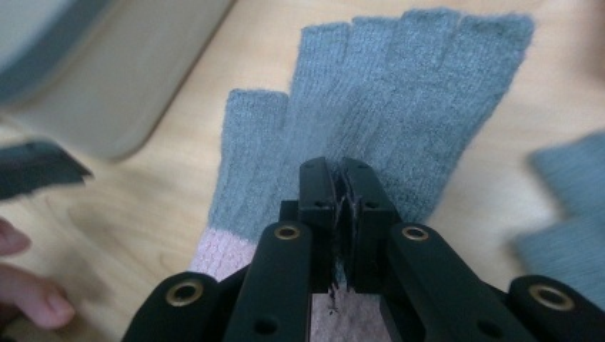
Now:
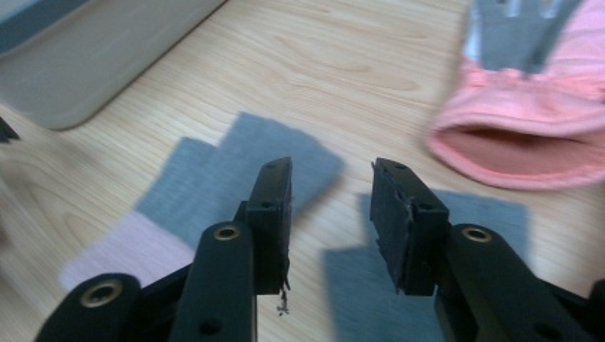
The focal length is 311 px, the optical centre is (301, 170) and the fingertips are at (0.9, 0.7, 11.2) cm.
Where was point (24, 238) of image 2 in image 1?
[122, 291]
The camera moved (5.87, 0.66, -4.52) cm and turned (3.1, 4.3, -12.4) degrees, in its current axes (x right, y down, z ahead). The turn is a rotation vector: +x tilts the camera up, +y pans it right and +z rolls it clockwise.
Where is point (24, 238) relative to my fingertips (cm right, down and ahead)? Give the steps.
Match in image 1: (122, 291)
Lens distortion: small
Without the rotation = (122, 291) rotated by (-3.1, -4.3, 12.4) degrees = (60, 270)
Shift in x = 60 - 24 = 36 px
Pixels from centre = 60 - 301 = -241 px
Depth = (focal length * move right - pixels from centre * move ahead) / shift = (311 * 5.87 - (-241) * (-4.52)) / 36 = (1825.57 - 1089.32) / 36 = 736.25 / 36 = 20.5 cm
Right of the camera ≈ -18.4 cm
Down from the camera ≈ 4.6 cm
From the fingertips = (right, down, depth) - fingertips = (-18.4, 4.6, 20.5) - (0.9, 0.7, 11.2) = (-19.3, 3.9, 9.3) cm
Between the fingers? no
